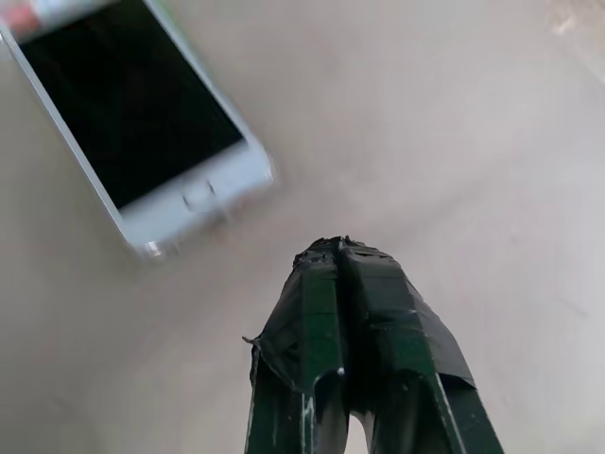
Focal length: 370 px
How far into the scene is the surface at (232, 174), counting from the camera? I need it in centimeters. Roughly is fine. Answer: around 14cm
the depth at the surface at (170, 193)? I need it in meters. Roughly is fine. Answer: around 0.13m
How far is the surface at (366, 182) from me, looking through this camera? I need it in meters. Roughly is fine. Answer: around 0.15m
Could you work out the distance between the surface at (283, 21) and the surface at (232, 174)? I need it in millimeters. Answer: around 78mm
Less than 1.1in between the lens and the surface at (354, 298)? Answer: nope
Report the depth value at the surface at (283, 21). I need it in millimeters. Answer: around 164mm
